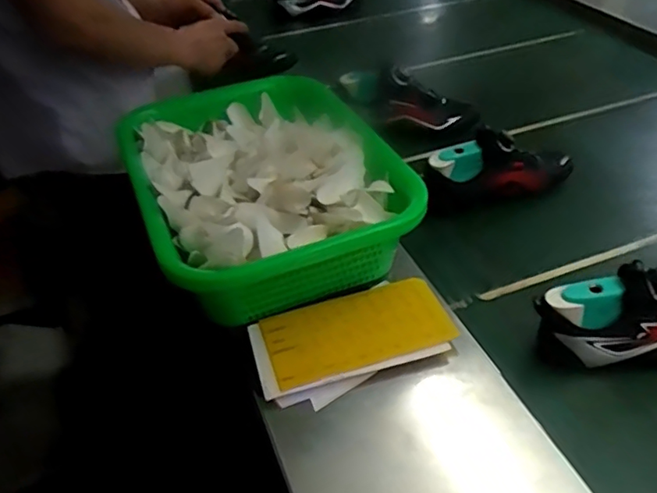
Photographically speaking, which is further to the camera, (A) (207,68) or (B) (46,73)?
(A) (207,68)

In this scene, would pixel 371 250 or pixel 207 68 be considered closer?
pixel 371 250

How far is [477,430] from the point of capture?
524 millimetres

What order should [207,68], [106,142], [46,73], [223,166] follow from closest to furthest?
1. [223,166]
2. [46,73]
3. [106,142]
4. [207,68]

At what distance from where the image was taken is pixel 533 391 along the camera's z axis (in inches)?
24.59

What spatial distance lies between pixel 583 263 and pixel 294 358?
40.6 cm

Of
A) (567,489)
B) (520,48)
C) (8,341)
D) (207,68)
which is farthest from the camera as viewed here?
(8,341)

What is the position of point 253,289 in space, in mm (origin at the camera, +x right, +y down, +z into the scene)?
(-75, 43, 573)

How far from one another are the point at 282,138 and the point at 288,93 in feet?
0.376

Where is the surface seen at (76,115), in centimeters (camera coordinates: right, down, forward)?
(-40.3, -21.1, 92.3)

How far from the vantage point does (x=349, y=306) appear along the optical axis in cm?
62.5

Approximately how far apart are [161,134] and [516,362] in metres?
0.505

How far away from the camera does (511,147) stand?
2.618 feet

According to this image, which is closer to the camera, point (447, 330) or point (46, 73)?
point (447, 330)

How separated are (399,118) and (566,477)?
25.46 inches

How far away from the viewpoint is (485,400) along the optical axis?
0.542 meters

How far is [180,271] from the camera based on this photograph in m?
0.539

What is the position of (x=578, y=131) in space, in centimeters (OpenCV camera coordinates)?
(41.0, -18.9, 94.4)

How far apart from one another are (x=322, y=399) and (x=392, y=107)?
1.903 ft

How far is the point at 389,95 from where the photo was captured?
38.26 inches

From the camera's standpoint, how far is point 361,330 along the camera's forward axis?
59.9cm

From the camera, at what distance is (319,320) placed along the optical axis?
2.019 ft

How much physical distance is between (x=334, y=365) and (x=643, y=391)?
0.312 m
